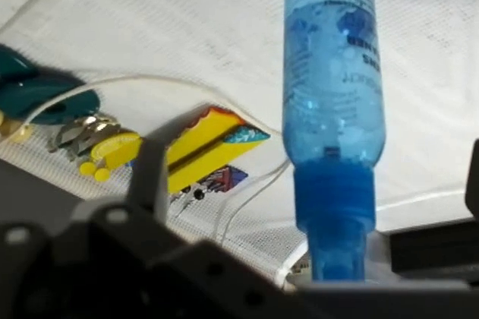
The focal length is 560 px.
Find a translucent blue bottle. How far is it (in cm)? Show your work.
Pixel: (332, 75)
Edge pixels: (283, 104), (382, 104)
Size in the image = 382 - 283 = 99 px
Physical size ≈ 2.9 cm
Depth = focal length · physical size / size in the image = 560 · 2.9 / 99 = 16.4 cm
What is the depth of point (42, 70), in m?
0.294
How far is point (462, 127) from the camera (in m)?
0.306
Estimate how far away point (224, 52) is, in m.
0.266
